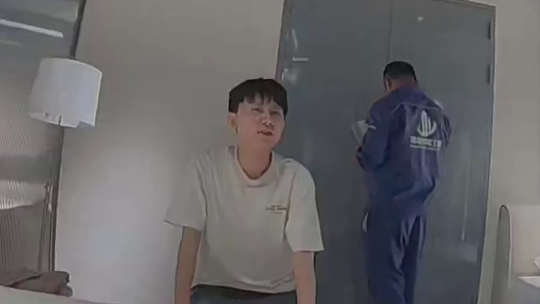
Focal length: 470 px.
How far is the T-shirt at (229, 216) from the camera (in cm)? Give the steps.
Real span ≈ 48.9 cm
Endpoints: (168, 210), (319, 227)
Apparent span = √((319 - 168)² + (227 - 210)²) = 152 px
Distance from the camera = focal length · real span / apparent span = 470 · 48.9 / 152 = 151.2 cm
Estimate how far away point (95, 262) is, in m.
2.685
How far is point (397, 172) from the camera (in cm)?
225.1
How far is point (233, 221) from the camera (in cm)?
149.2
